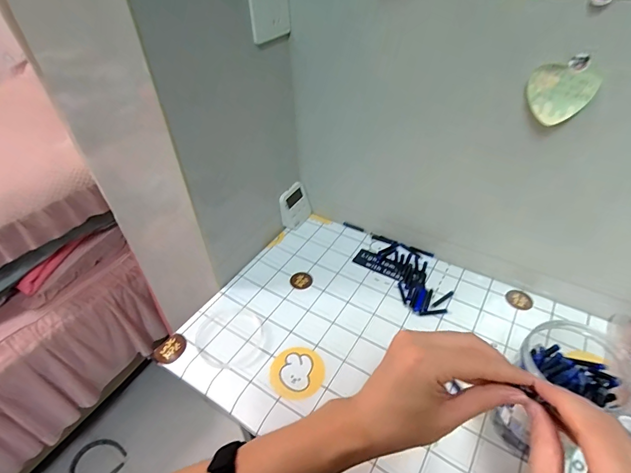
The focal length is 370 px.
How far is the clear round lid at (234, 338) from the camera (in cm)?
56.6
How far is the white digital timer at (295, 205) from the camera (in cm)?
76.6
